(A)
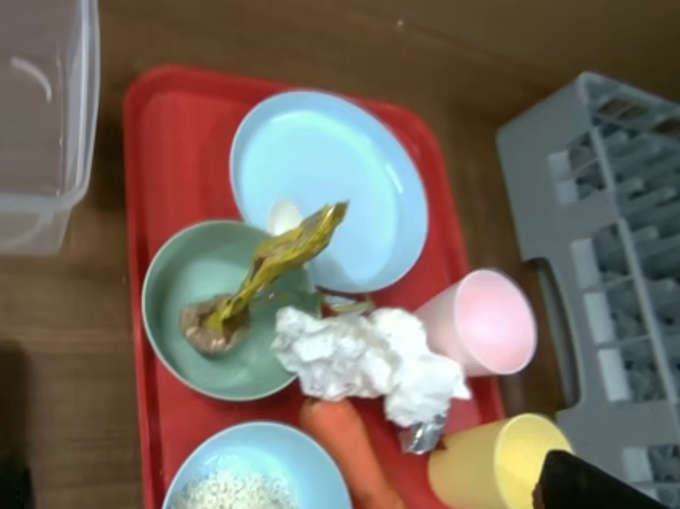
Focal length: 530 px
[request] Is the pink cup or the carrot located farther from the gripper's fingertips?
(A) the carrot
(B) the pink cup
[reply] (B)
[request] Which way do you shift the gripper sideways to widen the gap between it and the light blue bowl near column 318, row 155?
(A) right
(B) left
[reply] (B)
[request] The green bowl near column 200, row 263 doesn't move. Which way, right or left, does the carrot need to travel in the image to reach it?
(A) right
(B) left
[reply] (B)
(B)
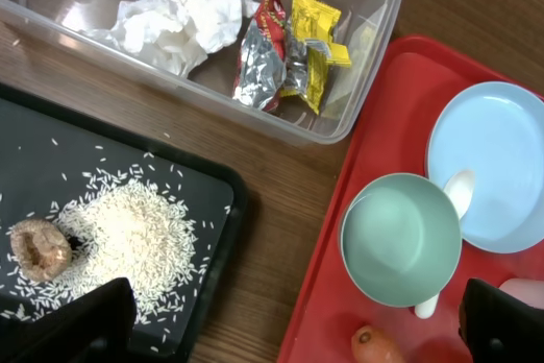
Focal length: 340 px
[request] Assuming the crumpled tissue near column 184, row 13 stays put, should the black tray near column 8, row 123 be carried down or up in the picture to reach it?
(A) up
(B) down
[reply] (A)
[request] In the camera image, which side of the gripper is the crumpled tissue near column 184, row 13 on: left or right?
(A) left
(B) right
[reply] (A)
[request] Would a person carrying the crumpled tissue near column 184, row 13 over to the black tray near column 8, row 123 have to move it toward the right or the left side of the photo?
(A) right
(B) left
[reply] (B)
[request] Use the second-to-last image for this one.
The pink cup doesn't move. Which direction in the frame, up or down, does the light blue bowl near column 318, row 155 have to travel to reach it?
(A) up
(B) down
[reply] (B)
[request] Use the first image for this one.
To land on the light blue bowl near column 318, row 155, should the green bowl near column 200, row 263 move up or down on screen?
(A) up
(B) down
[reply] (A)
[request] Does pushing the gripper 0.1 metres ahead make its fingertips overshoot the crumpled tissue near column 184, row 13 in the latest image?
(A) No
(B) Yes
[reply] (A)
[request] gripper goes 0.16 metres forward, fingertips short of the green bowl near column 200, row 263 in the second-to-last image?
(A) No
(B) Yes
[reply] (B)
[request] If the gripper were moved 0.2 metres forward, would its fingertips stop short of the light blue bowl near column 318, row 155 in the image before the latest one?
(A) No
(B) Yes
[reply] (B)
